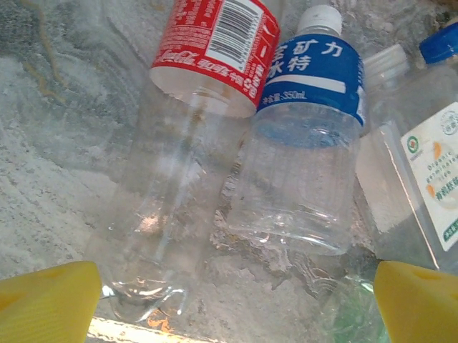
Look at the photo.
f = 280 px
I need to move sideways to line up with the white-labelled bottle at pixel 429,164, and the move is 5 in to the right.
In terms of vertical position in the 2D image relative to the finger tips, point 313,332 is further down.
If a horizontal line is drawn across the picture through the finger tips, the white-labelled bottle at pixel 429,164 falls above it.
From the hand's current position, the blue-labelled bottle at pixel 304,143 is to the right.
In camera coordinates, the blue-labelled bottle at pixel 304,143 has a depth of 6 in.
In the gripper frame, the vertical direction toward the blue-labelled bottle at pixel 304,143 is up.
